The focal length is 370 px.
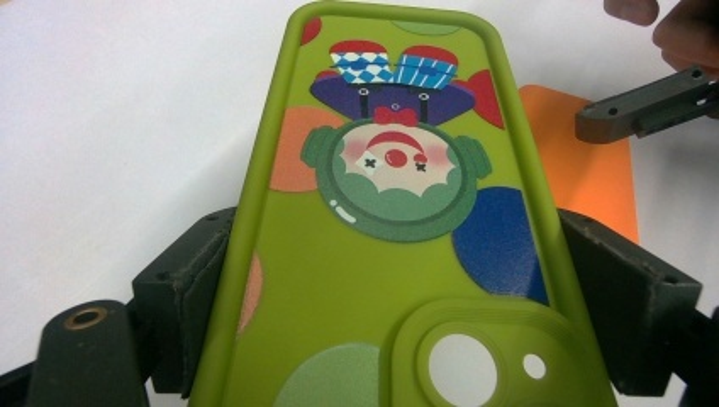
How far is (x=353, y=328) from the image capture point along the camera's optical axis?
6.4 cm

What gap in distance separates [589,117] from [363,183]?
10.2 cm

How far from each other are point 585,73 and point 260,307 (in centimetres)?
31.3

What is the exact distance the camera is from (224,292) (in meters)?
0.07

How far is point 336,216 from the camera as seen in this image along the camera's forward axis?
7.5 cm

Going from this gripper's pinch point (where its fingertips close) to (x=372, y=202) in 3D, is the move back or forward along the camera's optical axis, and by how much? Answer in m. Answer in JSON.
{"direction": "back", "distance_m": 0.036}

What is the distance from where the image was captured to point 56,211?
0.18 meters

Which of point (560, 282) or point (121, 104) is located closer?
point (560, 282)

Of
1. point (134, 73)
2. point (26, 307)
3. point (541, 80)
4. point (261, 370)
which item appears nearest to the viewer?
point (261, 370)

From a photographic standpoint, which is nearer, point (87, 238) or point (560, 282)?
point (560, 282)

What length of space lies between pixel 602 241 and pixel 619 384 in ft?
0.08

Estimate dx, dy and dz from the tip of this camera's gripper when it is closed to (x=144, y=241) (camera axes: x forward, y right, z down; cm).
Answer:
(6.6, -11.5, 1.2)

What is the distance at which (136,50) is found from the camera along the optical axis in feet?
0.80

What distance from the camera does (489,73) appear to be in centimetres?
10.2

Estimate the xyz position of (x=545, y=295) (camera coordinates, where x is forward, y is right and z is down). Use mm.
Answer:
(69, 35, 18)

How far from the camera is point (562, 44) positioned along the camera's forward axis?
297 mm

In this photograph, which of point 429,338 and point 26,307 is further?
point 26,307

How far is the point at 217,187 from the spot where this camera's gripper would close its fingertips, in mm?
122

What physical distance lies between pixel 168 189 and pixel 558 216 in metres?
0.18

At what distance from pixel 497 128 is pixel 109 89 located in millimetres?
238

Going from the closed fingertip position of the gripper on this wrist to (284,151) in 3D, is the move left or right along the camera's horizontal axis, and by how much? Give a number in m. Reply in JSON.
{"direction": "left", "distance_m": 0.027}

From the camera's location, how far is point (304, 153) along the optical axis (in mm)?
83

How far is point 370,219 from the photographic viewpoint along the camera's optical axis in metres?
0.07

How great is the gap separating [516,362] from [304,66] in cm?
8.6

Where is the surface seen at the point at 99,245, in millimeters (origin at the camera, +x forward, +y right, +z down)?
(175, -124, 20)

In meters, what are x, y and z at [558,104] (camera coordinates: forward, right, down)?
(0.240, 0.132, -0.065)

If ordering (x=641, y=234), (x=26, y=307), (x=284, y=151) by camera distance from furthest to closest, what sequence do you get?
1. (x=641, y=234)
2. (x=26, y=307)
3. (x=284, y=151)
